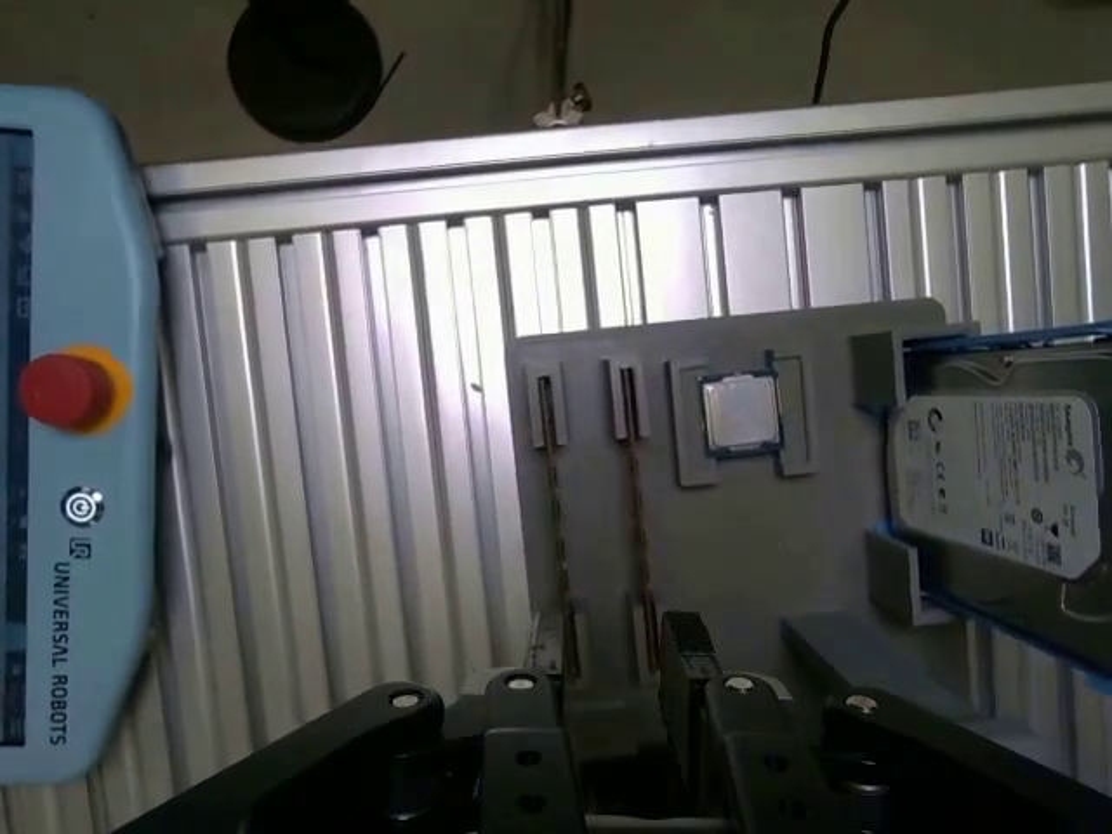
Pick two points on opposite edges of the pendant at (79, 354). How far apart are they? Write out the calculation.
Real size ≈ 29.0 cm
Edges: (79, 94), (79, 775)
Size in pixels = 775 − 94 = 681 px
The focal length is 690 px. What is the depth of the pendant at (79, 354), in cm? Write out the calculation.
Distance from the camera = focal length × real size / size in pixels = 690 × 29.0 / 681 = 29.4 cm
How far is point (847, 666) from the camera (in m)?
0.266
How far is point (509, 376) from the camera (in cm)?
32.0
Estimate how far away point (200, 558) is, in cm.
32.3
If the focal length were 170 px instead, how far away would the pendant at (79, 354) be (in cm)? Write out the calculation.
Distance from the camera = focal length × real size / size in pixels = 170 × 29.0 / 681 = 7.2 cm
